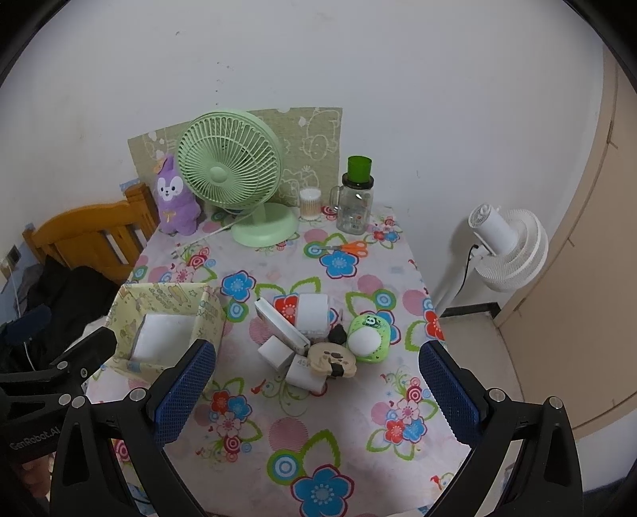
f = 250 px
If I poke the left side of the white block at (273,350), as seen in the image, does it move closer to the green panda toy at (370,333)?
A) yes
B) no
A
Moving the center of a region of interest from the green panda toy at (370,333) over to the white block at (273,350), is the horizontal move to the right or left?
A) left
B) right
A
